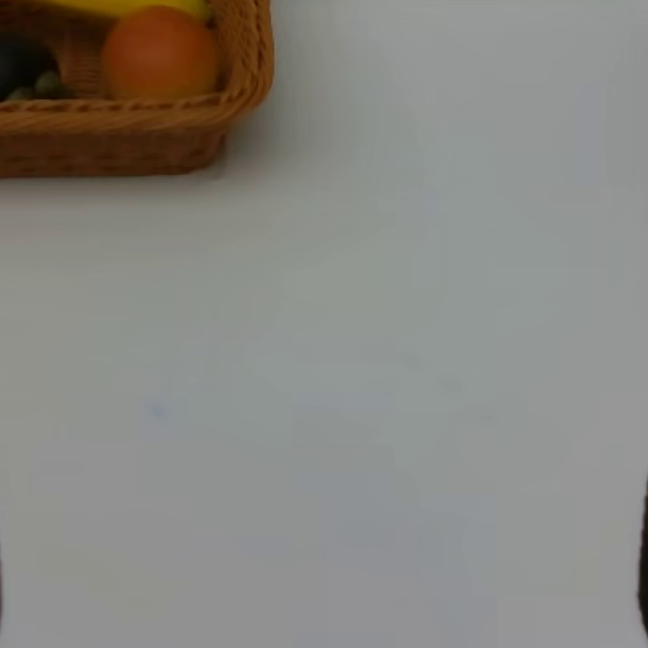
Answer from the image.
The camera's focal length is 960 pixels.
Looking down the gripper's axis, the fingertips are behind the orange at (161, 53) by 41.8 cm.
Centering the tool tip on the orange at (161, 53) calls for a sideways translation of 7.1 cm left.
